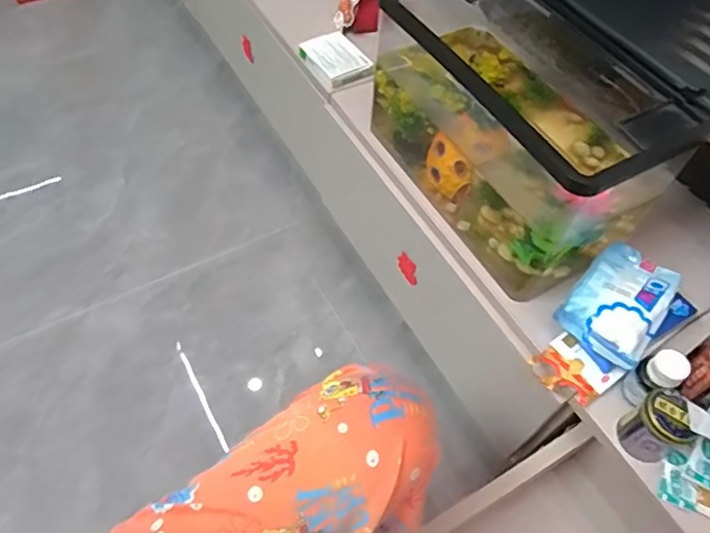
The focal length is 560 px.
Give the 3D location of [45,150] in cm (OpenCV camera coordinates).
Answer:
(-78.2, -29.2, 142.3)

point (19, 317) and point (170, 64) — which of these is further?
point (170, 64)

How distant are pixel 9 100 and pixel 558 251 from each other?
1.407 meters

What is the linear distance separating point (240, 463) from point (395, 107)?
50.2cm

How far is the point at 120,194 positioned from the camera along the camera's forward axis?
1174 millimetres

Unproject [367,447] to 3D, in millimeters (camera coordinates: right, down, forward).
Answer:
(8, 127, 397)

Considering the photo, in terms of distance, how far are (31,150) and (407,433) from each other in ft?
4.489

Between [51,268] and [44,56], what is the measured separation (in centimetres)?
69.5

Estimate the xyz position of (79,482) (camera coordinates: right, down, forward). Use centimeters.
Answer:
(-42.2, 33.0, 86.2)

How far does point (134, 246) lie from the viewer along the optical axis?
1104 millimetres

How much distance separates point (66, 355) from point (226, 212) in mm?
396

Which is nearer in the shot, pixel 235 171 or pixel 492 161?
pixel 492 161

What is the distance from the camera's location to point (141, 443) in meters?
0.886

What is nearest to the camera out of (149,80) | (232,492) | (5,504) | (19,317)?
(232,492)

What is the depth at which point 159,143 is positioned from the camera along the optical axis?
4.053 feet

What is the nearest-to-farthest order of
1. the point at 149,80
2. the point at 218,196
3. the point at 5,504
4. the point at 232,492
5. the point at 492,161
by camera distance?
the point at 232,492 → the point at 492,161 → the point at 5,504 → the point at 218,196 → the point at 149,80

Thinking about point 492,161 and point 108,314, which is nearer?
point 492,161

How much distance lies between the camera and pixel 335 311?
1030 millimetres

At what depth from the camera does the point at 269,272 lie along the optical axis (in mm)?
1066

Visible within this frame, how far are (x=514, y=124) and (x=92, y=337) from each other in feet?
2.630

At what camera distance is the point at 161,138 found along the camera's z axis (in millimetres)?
1238

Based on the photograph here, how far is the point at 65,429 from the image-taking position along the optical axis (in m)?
0.887

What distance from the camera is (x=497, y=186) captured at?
675 mm
